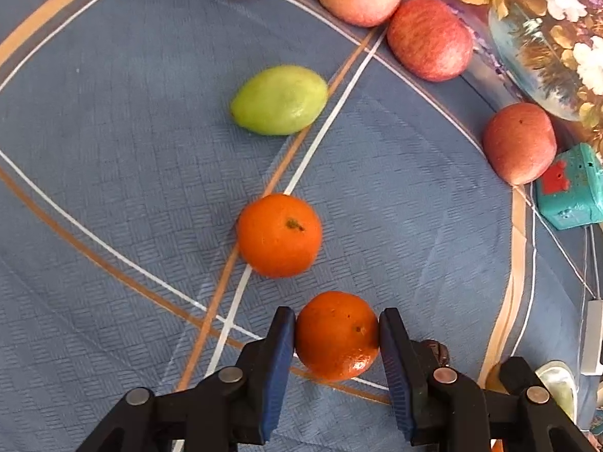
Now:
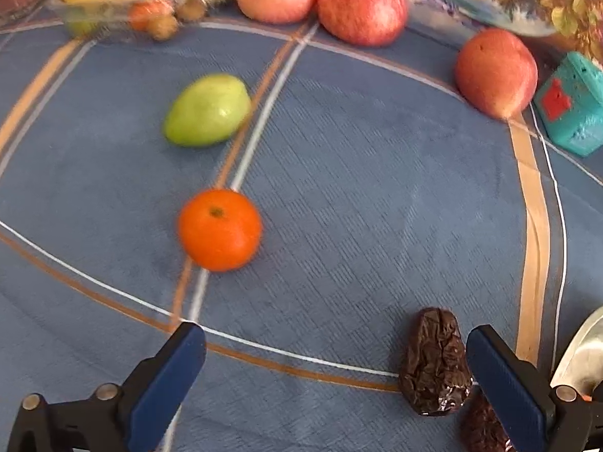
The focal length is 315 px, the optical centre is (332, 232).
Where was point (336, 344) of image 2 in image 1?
hidden
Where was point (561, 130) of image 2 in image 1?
[551, 205]
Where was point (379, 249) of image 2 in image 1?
[401, 281]
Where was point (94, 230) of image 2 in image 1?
[123, 193]
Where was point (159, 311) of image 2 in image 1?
[193, 304]
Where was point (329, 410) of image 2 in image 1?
[336, 415]
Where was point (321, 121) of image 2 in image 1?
[376, 145]
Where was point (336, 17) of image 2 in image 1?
[409, 43]
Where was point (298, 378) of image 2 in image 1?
[317, 384]
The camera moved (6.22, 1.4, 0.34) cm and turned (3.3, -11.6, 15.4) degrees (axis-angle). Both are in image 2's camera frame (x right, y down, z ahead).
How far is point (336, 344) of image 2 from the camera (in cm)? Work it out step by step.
Same point in image 1: hidden, so can't triangulate
Estimated depth ≈ 15.2 cm
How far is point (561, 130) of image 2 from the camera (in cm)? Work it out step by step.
Same point in image 1: (551, 205)
Lens distortion: too large to triangulate
Estimated depth ≈ 24.3 cm
